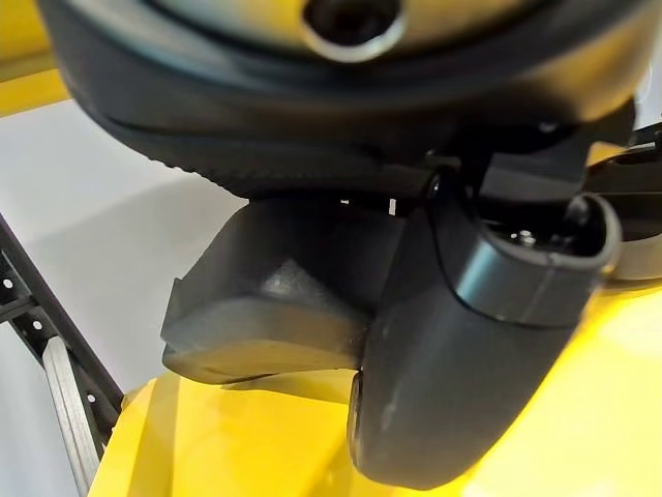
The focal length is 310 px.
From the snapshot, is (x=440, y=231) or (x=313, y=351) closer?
(x=440, y=231)

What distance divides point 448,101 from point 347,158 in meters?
0.021

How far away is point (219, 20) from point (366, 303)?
0.071 metres

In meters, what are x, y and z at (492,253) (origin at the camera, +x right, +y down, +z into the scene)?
(0.028, -0.002, 0.060)

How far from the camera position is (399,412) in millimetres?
85

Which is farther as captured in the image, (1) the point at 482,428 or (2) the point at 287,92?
(1) the point at 482,428

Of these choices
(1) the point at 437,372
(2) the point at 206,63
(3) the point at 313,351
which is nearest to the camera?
(2) the point at 206,63

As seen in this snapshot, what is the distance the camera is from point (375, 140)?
60mm

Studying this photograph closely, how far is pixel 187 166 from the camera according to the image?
6.6 cm

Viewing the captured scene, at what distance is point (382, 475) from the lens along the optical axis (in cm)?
10.3

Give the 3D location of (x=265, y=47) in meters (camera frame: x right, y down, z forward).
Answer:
(-0.012, -0.033, 0.048)

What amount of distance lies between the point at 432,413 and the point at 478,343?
0.025 meters

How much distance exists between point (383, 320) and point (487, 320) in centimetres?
2.8

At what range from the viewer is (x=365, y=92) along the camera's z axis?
0.171 ft

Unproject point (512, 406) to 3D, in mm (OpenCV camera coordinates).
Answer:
(41, 35, 78)

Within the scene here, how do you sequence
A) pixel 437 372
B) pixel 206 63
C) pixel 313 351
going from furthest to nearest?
1. pixel 313 351
2. pixel 437 372
3. pixel 206 63

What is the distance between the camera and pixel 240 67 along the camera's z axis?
0.162 ft

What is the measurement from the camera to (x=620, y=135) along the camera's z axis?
5.8 centimetres

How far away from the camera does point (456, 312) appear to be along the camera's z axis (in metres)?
0.068

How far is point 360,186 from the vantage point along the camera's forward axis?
81 mm

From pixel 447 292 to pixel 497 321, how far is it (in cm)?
1.2

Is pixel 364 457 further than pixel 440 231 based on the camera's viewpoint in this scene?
Yes
